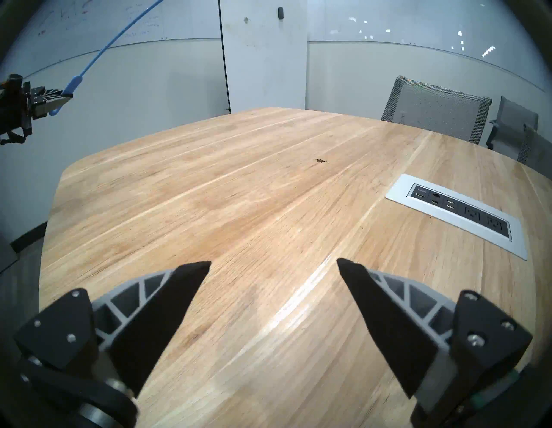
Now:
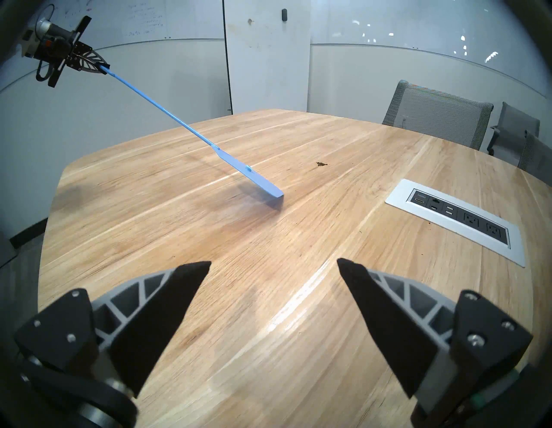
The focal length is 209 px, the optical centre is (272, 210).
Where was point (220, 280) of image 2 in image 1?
[221, 278]
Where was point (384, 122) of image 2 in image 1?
[382, 118]
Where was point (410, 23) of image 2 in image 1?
[406, 19]
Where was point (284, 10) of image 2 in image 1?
[280, 8]
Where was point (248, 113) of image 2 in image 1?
[246, 112]
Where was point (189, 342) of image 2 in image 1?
[191, 341]
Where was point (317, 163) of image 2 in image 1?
[317, 160]
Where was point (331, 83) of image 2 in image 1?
[329, 80]
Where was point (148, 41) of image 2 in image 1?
[144, 43]
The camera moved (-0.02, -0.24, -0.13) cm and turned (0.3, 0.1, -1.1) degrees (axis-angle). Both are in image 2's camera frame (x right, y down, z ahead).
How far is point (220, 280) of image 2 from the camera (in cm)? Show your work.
In image 1: (221, 278)
Lens distortion: small
With the camera's turn undone = (221, 278) rotated by (-0.3, -0.1, 1.1) degrees = (219, 278)
Shift in y = 278 - 280 = -2 px, too small to triangulate
Depth ≈ 22.2 cm
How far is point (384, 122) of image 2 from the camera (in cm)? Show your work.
In image 1: (382, 118)
Lens distortion: too large to triangulate
Depth ≈ 98.4 cm
